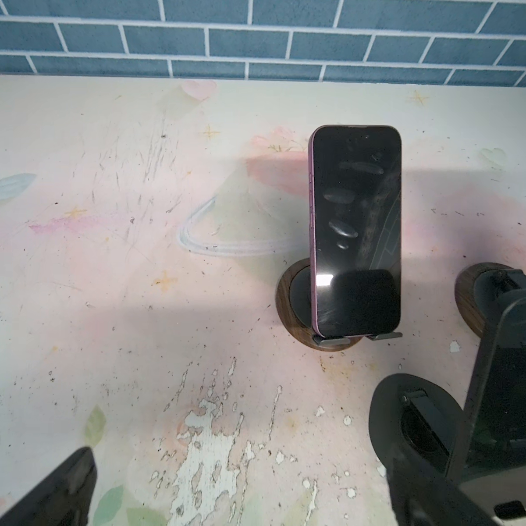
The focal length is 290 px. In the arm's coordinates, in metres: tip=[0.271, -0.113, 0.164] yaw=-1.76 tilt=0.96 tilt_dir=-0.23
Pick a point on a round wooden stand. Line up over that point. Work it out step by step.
Round wooden stand: at (301, 333)
Going straight down, the gripper lands at: (223, 459)
Error right in the picture ≈ 0.071 m
Error up in the picture ≈ 0.095 m
Picture right, in the arm's axes = (cos(yaw), sin(yaw)) = (cos(-1.76), sin(-1.76)) = (-0.188, -0.982)
Picture up, in the arm's axes = (-sin(yaw), cos(yaw)) = (0.982, -0.188)
Move = error right · picture right + error up · picture up = 0.071 · (-0.188, -0.982) + 0.095 · (0.982, -0.188) = (0.080, -0.088) m
Target = tip + move = (0.271, -0.113) + (0.080, -0.088) = (0.351, -0.201) m
Length of the move = √(0.080² + (-0.088)²) = 0.119 m
Lined up already (within 0.02 m)? 0.119 ≥ 0.02, so no
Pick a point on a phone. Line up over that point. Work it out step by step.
Phone: at (353, 154)
Going straight down, the gripper lands at: (223, 459)
Error right in the picture ≈ 0.090 m
Error up in the picture ≈ 0.183 m
Picture right, in the arm's axes = (cos(yaw), sin(yaw)) = (cos(-1.76), sin(-1.76)) = (-0.188, -0.982)
Picture up, in the arm's axes = (-sin(yaw), cos(yaw)) = (0.982, -0.188)
Move = error right · picture right + error up · picture up = 0.090 · (-0.188, -0.982) + 0.183 · (0.982, -0.188) = (0.163, -0.123) m
Target = tip + move = (0.271, -0.113) + (0.163, -0.123) = (0.434, -0.236) m
Length of the move = √(0.163² + (-0.123)²) = 0.204 m
Lined up already (within 0.02 m)? 0.204 ≥ 0.02, so no
